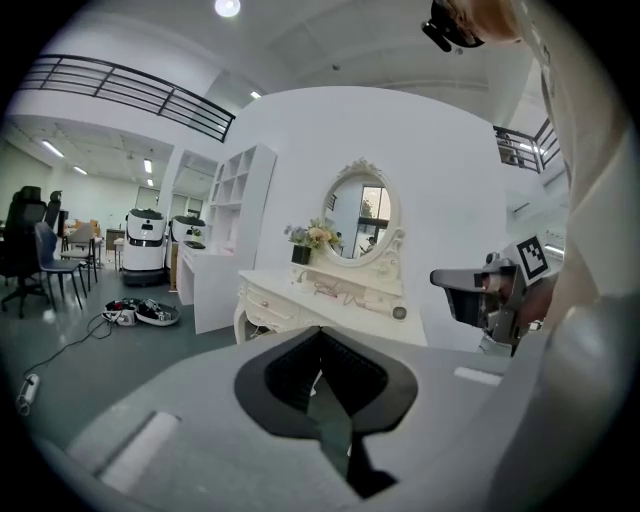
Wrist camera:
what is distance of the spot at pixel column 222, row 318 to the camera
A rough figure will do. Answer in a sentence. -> The camera sees the spot at pixel column 222, row 318 at a depth of 1366 millimeters.
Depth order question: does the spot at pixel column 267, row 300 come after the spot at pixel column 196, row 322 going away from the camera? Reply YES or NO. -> NO
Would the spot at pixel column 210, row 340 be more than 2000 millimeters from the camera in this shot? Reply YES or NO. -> NO
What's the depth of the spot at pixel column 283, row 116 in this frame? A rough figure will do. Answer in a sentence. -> From where the picture was taken, the spot at pixel column 283, row 116 is about 1567 millimeters away.
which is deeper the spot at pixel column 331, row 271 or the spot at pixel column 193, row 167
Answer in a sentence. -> Between the spot at pixel column 193, row 167 and the spot at pixel column 331, row 271, the one that lies farther from the camera is the spot at pixel column 193, row 167.
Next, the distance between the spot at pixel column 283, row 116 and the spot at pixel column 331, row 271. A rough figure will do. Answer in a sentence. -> From the spot at pixel column 283, row 116 to the spot at pixel column 331, row 271 it is 2101 millimeters.
